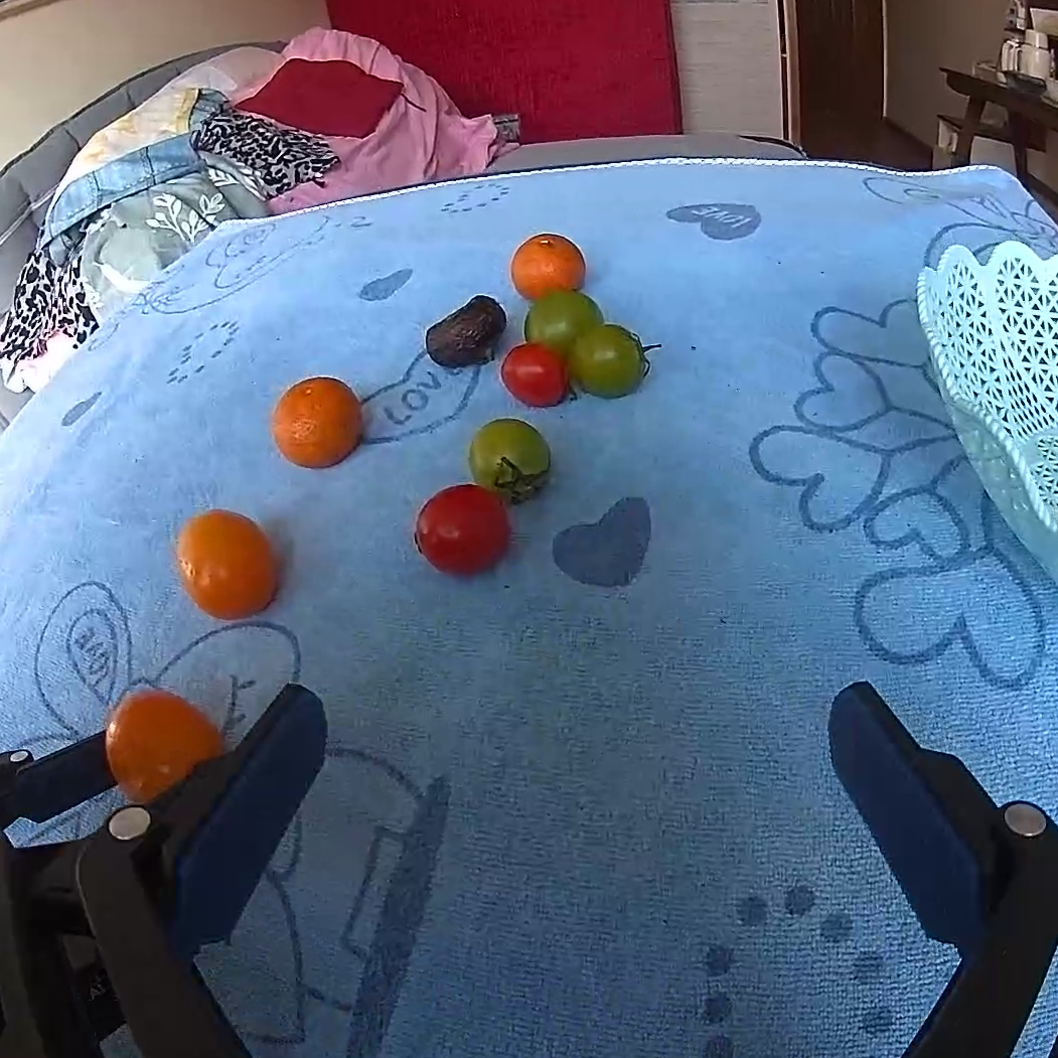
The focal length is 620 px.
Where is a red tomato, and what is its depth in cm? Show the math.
Location: (464, 526)
Edge pixels: (416, 529), (510, 529)
Size in the image = 510 - 416 = 94 px
True size ≈ 3.0 cm
Distance from the camera = focal length · true size / size in the image = 620 · 3.0 / 94 = 19.8 cm
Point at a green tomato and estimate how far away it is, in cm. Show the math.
Location: (508, 459)
Edge pixels: (473, 439), (548, 477)
Size in the image = √((548 - 473)² + (477 - 439)²) = 84 px
True size ≈ 3.0 cm
Distance from the camera = focal length · true size / size in the image = 620 · 3.0 / 84 = 22.1 cm
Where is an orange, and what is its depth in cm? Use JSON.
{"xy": [223, 554], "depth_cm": 18.6}
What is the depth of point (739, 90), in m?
2.616
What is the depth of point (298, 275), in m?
0.396
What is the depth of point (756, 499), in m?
0.205
